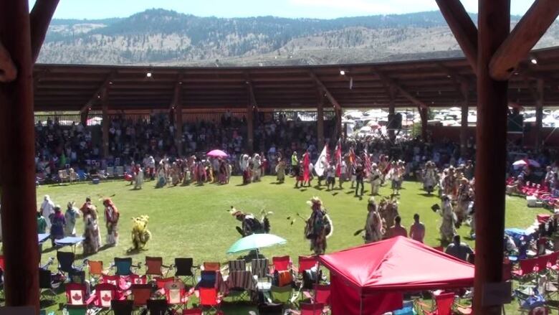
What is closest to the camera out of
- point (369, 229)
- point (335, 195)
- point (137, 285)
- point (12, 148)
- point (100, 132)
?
point (12, 148)

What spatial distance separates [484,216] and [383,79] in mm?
27230

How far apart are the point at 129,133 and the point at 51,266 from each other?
22.5 metres

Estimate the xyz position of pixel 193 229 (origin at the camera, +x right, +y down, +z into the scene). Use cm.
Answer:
(-250, 209, 1636)

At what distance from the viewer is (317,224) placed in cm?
1305

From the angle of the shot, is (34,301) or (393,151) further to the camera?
(393,151)

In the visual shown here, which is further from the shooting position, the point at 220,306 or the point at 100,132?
the point at 100,132

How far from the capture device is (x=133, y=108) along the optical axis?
36.4 metres

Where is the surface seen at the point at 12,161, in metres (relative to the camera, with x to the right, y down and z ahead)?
(-1.78, 0.02, 3.75)

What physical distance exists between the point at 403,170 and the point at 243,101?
14506 millimetres

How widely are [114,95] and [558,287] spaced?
29384 mm

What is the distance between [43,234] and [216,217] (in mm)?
5875

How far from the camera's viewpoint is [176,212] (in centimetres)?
1895

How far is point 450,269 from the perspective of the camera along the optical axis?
21.7 ft

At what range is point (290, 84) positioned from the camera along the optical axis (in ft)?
113

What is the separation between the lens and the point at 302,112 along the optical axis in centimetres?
4091

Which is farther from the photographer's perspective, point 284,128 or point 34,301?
point 284,128

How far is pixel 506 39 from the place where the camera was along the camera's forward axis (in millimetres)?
3604

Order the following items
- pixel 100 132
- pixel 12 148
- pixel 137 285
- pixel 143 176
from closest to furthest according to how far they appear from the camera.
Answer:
pixel 12 148 → pixel 137 285 → pixel 143 176 → pixel 100 132

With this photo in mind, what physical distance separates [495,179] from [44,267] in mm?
10163

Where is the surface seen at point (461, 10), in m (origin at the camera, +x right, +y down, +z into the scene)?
(1.37, -1.11, 4.22)

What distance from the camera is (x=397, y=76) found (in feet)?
101

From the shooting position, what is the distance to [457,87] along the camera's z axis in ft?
96.8
